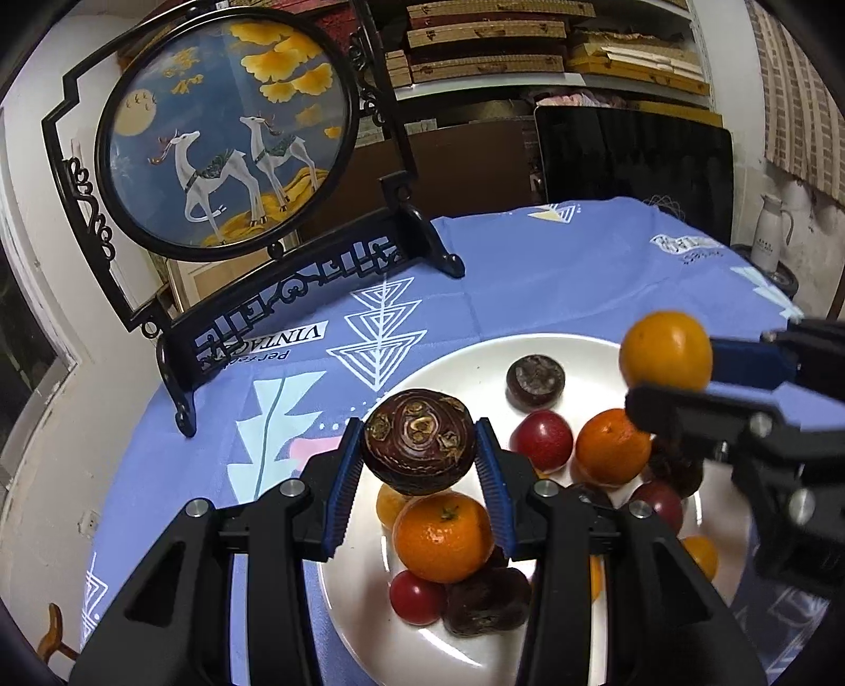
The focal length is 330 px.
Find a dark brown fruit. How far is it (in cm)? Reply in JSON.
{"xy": [421, 434], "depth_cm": 10.4}
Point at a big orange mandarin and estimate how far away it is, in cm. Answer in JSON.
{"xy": [611, 451], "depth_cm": 14.3}
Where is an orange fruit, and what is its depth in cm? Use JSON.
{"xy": [441, 534], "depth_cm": 11.3}
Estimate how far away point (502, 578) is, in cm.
11.1
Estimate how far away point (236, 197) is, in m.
0.28
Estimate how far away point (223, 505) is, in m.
0.21
